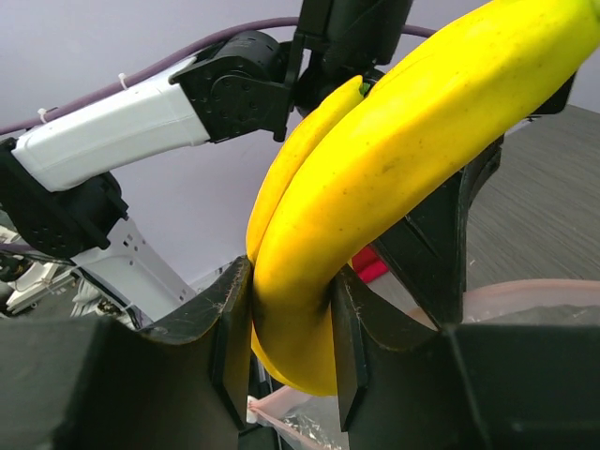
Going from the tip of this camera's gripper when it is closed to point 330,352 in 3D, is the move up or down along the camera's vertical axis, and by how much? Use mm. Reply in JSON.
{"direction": "down", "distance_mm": 34}

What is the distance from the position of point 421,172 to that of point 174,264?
81.2cm

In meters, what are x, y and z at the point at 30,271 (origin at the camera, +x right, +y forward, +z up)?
(-0.883, 1.184, -0.153)

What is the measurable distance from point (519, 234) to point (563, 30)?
55.2 cm

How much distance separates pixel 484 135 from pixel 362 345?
0.059m

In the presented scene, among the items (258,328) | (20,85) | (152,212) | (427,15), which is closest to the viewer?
(258,328)

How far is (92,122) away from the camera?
0.287 meters

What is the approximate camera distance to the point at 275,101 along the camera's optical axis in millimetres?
248

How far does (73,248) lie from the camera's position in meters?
0.362

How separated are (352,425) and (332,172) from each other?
67mm

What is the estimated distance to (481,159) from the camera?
0.654 feet

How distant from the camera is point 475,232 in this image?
60.1 cm

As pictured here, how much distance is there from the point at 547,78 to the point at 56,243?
0.406 meters

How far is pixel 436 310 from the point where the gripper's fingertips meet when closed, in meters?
0.083

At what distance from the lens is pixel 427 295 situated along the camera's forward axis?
18.8 centimetres

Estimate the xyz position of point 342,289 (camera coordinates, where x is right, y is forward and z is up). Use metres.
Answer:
(0.013, 0.112, -0.020)

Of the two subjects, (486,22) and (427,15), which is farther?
(427,15)

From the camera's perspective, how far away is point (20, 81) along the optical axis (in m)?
0.561

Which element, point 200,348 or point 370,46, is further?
point 370,46

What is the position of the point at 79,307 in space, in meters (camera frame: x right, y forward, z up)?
(-0.622, 1.018, -0.233)

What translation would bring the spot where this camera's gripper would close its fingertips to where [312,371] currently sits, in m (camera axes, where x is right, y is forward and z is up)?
(0.007, 0.000, -0.042)

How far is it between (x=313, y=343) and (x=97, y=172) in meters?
0.276

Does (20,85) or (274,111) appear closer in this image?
(274,111)

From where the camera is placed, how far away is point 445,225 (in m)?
0.198

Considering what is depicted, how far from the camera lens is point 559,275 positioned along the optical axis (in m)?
0.484

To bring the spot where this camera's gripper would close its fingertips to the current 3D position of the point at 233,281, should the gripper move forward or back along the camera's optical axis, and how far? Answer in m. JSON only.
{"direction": "back", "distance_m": 0.035}

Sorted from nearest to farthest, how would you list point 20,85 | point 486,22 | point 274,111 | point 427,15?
point 486,22
point 274,111
point 20,85
point 427,15
